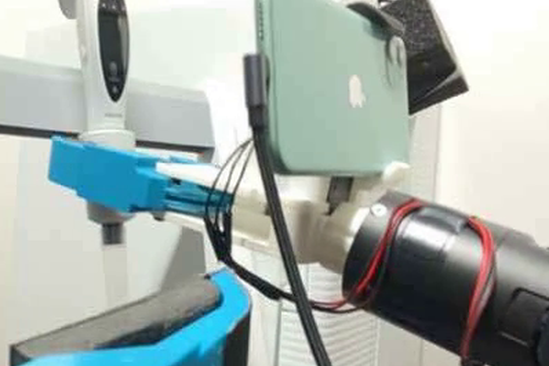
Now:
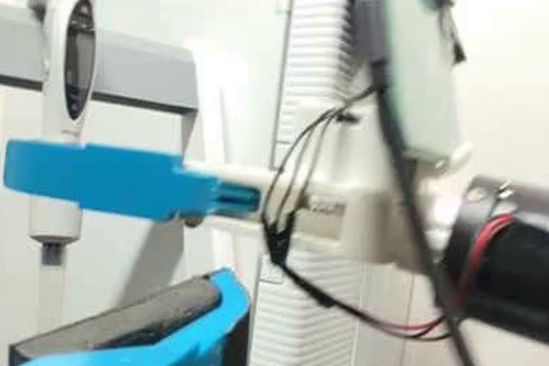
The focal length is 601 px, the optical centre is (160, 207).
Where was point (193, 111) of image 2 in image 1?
[210, 149]
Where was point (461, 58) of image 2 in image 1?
[464, 87]
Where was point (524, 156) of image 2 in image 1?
[526, 174]
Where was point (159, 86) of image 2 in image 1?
[177, 128]
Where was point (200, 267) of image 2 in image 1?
hidden
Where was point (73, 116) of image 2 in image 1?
moved
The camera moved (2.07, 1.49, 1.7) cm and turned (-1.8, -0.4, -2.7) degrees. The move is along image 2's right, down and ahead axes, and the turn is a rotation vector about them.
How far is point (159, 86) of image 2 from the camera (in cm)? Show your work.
Match in image 1: (177, 128)
Lens distortion: small
With the camera's turn undone = (177, 128) rotated by (1.8, 0.4, 2.7) degrees = (185, 110)
Shift in x = 185 − 159 = 26 px
Pixels from centre = 185 − 160 = 25 px
Depth = (focal length × move right − pixels from centre × move ahead) / shift = (601 × 2.07 − 25 × 1.7) / 26 = (1244.07 − 42.5) / 26 = 1201.57 / 26 = 46.2 cm
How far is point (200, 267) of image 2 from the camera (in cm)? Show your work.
Match in image 1: hidden, so can't triangulate
Depth ≈ 47.0 cm
